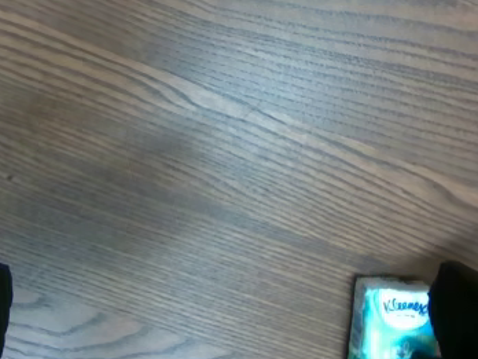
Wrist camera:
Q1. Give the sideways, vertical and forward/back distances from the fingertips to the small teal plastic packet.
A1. right 11.6cm, down 17.9cm and forward 12.9cm

